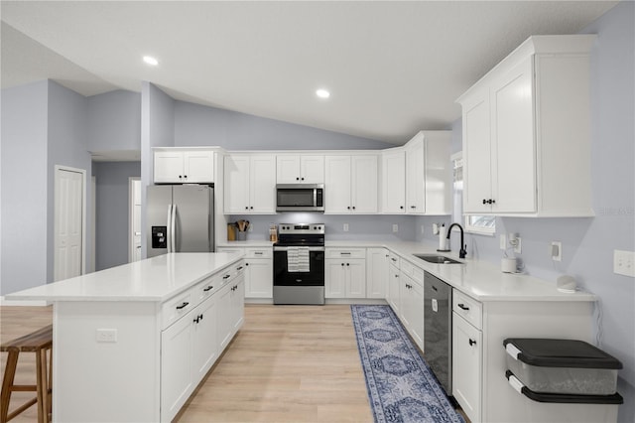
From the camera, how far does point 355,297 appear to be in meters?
4.82

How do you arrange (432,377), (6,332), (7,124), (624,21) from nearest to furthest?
(624,21) → (432,377) → (6,332) → (7,124)

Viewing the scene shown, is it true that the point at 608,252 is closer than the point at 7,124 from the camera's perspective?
Yes

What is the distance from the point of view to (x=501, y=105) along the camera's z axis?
2.13 m

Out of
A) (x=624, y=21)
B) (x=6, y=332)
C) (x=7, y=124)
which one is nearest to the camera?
(x=624, y=21)

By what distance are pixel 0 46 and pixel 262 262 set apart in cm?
418

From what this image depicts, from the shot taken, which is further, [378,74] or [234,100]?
[234,100]

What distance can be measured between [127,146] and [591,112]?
19.5 ft

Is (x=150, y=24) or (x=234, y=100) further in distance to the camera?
(x=234, y=100)

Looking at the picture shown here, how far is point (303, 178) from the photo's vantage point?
16.6 feet

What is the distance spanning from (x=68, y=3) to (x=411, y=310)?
4.33 m

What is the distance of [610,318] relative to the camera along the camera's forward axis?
5.62ft

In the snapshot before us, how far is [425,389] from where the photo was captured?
2.51m

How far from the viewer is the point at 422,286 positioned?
2.96 metres

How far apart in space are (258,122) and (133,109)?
6.89 feet

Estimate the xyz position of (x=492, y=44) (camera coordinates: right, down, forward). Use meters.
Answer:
(1.21, -1.15, 2.23)

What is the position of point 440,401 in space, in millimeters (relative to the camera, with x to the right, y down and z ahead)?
(890, 1380, 2352)

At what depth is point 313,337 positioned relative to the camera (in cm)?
360

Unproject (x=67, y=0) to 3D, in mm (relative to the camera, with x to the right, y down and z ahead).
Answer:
(-2197, -1856, 2850)

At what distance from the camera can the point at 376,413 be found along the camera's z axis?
2.22 m

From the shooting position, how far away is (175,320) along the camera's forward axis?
2.03 m

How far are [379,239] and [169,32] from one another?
403 cm

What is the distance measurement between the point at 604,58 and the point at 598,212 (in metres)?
0.84
